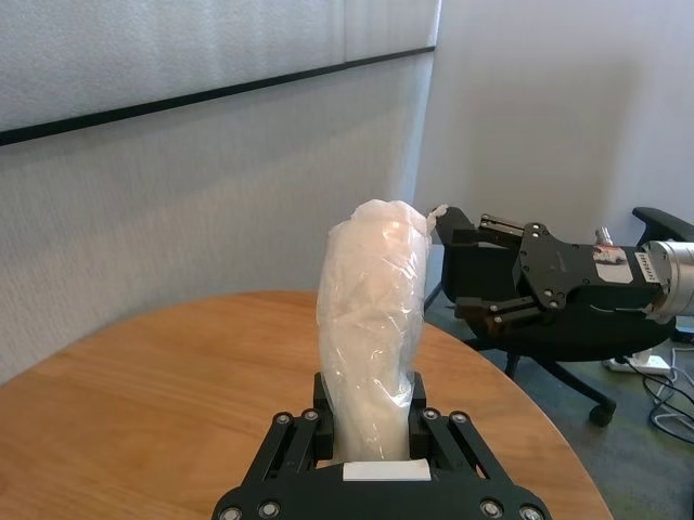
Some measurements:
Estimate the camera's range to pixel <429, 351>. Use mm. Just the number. 484
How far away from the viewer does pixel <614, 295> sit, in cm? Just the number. 33.5
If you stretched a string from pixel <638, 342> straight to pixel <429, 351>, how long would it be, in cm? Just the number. 66.9
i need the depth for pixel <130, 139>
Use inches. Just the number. 19.5
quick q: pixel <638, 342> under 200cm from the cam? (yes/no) Yes.
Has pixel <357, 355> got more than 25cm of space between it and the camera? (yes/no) No.
